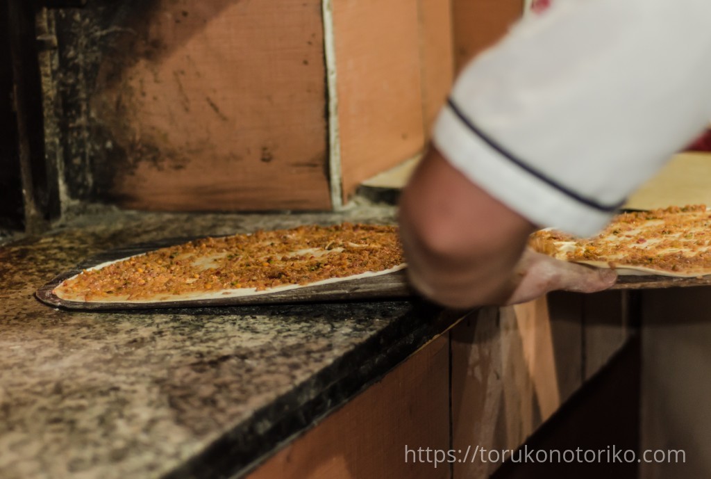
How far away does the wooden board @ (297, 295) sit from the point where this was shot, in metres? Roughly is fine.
Approximately 0.88 m.

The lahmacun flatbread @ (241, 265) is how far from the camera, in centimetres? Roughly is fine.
Roughly 96 cm.

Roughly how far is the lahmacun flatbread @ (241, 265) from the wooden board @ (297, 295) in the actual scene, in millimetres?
98 mm

